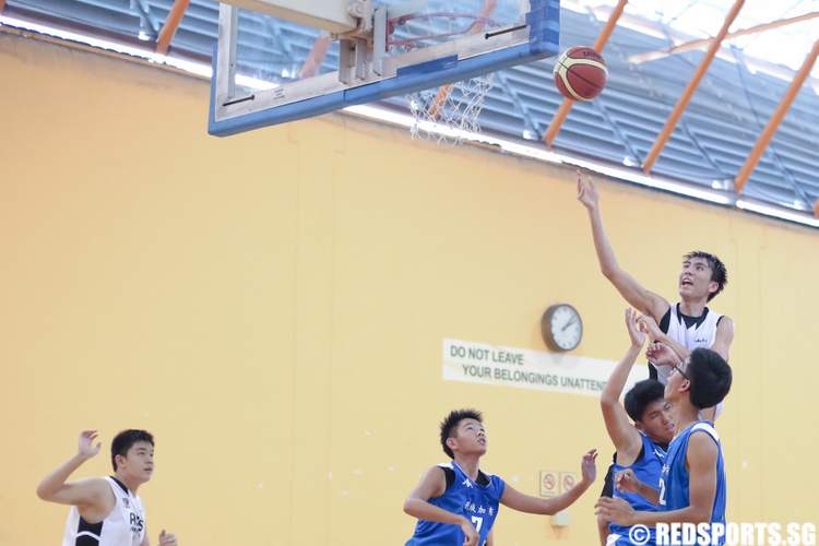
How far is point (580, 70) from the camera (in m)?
6.457
